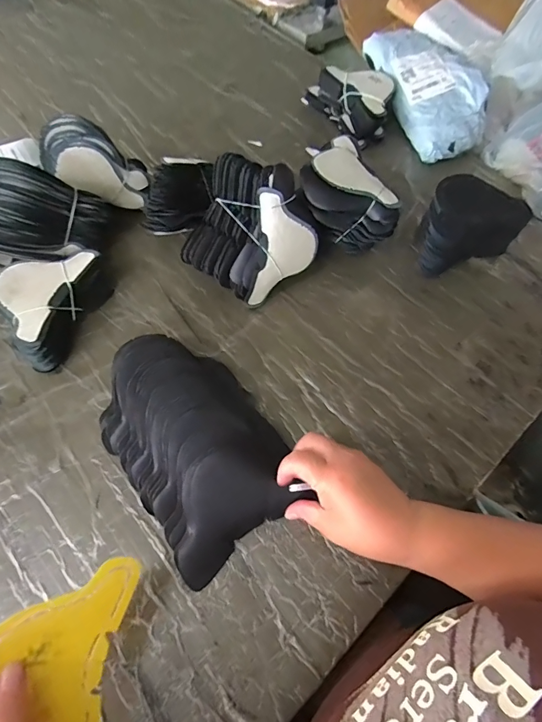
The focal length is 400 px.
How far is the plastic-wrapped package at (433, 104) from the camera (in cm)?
67.2
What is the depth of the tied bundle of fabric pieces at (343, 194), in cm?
52.5
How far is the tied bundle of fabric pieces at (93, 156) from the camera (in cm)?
53.3
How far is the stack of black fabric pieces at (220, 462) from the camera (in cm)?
39.5
